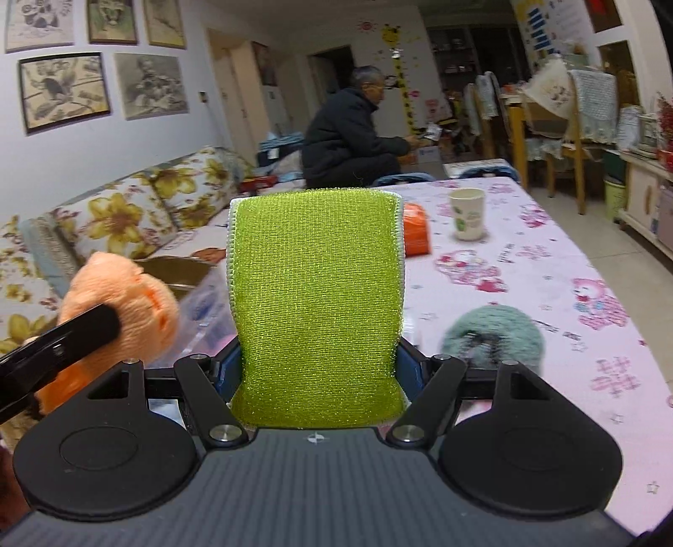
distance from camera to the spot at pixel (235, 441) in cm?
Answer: About 5.8 centimeters
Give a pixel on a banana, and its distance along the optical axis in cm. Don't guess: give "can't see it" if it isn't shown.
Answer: can't see it
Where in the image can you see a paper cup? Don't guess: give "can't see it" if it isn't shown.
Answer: (467, 213)
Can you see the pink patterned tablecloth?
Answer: Yes
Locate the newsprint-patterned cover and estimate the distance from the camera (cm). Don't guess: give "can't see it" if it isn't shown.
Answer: can't see it
